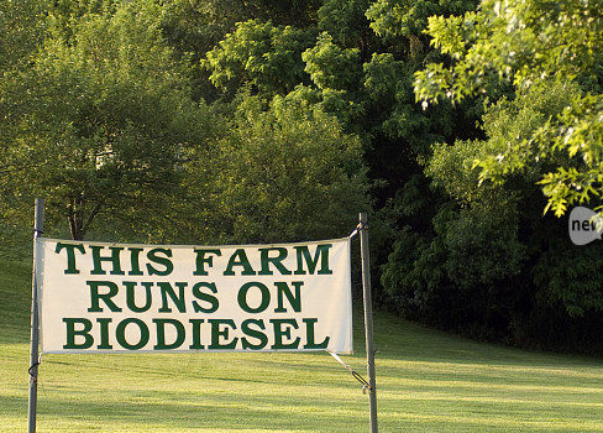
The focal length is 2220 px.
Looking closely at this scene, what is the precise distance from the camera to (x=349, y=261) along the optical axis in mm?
19853

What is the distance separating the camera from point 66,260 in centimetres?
1959

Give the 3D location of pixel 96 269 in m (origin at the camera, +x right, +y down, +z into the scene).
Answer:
(-1.81, 0.46, 19.65)

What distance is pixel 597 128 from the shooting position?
17.1 meters

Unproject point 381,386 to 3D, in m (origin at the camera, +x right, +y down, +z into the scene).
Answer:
(1.94, 4.15, 54.05)

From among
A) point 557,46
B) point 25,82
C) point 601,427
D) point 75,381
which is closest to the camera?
point 557,46

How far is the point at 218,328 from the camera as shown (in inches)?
784

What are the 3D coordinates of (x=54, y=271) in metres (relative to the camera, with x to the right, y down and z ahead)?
(-2.17, 0.48, 19.55)

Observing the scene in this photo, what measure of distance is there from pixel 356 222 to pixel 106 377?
84.3 feet

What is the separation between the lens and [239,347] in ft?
65.4

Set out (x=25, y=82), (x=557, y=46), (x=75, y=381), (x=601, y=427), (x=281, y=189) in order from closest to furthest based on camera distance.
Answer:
(x=557, y=46)
(x=601, y=427)
(x=75, y=381)
(x=25, y=82)
(x=281, y=189)

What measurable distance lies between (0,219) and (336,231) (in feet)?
56.0

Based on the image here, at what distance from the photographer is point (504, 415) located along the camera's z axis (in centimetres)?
4026

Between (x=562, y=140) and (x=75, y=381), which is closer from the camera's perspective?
(x=562, y=140)

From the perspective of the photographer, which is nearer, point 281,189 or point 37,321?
point 37,321

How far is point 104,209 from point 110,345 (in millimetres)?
55549

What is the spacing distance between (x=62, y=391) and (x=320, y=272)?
1063 inches

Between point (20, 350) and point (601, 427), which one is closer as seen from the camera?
point (601, 427)

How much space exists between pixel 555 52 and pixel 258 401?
89.3 ft

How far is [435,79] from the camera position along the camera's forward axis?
17798 millimetres

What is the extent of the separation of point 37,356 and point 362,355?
195 ft

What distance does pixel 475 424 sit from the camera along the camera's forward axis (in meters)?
36.3

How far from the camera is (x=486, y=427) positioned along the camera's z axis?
35.5 meters
